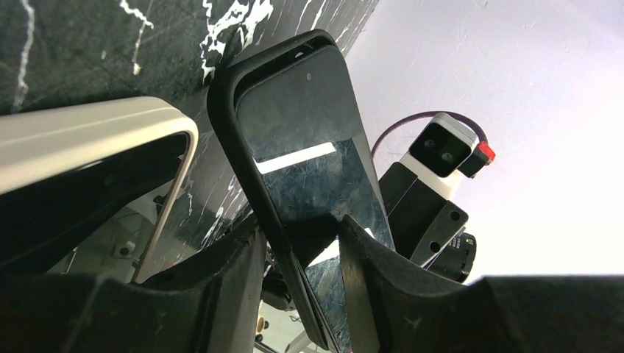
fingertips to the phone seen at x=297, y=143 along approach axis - 0.4 inches
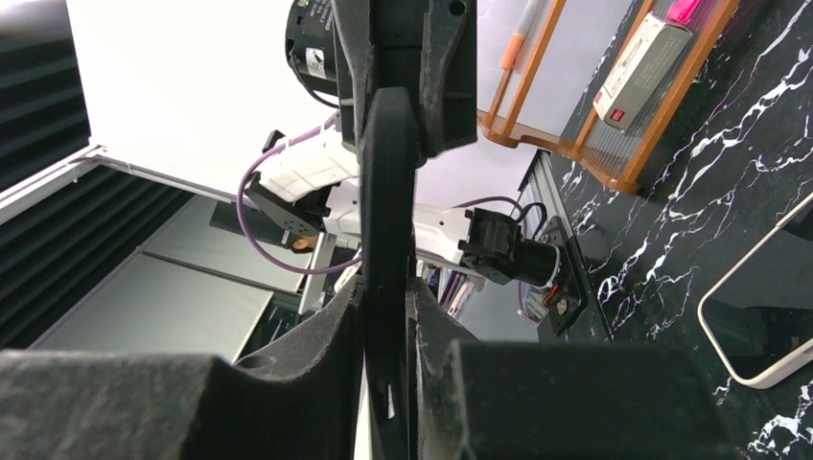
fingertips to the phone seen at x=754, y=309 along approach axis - 1.9 inches
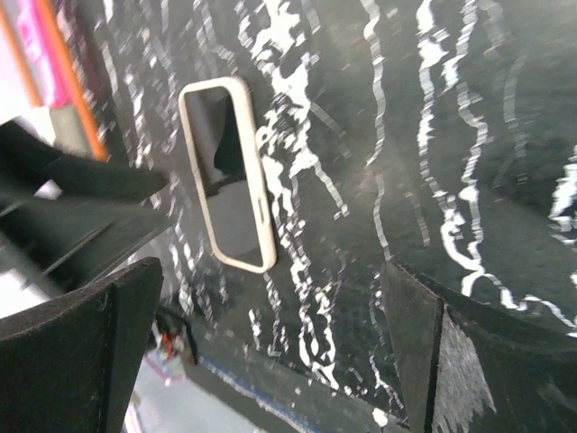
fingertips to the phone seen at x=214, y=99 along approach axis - 6.9 inches
